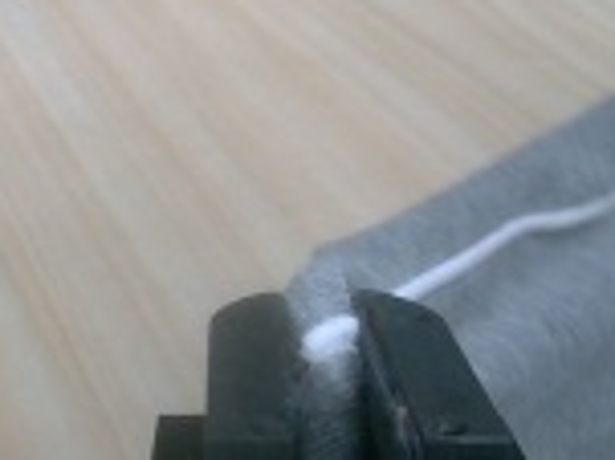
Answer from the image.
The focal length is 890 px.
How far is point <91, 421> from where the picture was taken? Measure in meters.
Roughly 0.198m from the viewpoint.
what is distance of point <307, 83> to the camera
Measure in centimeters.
About 28.4cm from the camera.
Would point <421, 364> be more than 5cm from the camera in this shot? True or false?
true
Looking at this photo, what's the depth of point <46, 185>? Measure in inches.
Point <46, 185> sits about 10.1in away.
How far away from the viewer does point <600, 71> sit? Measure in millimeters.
Close to 282mm.
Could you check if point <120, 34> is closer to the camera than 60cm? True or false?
true
